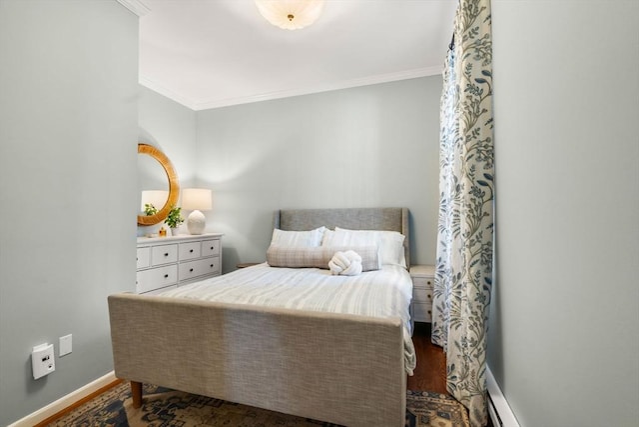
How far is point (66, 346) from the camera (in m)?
1.662
